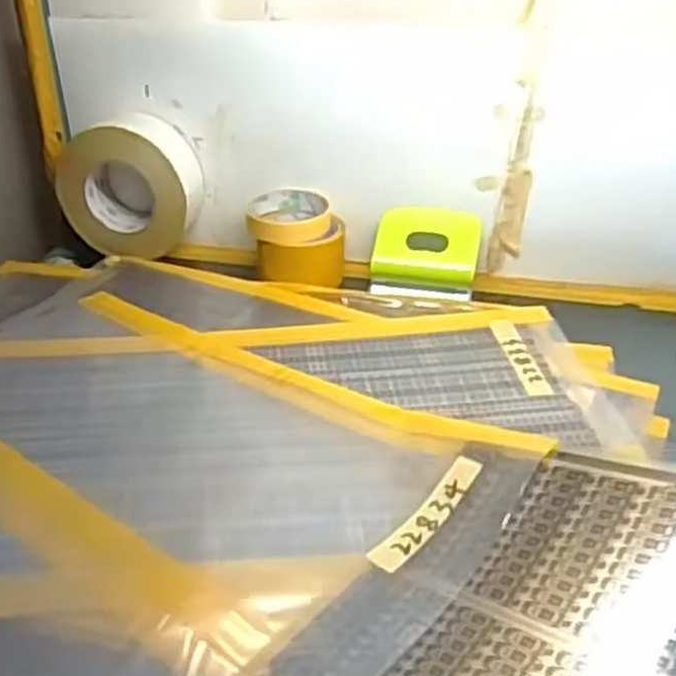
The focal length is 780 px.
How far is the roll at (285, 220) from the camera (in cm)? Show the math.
Endpoints: (246, 216), (334, 216)
Physical size: about 9.0 cm
Size in the image = 334 - 246 = 88 px
Depth = focal length * physical size / size in the image = 780 * 9.0 / 88 = 79.8 cm
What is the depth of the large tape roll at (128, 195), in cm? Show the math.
Endpoints: (54, 184), (204, 185)
Physical size: about 15.9 cm
Size in the image = sqrt((204 - 54)^2 + (185 - 184)^2) = 150 px
Depth = focal length * physical size / size in the image = 780 * 15.9 / 150 = 82.7 cm
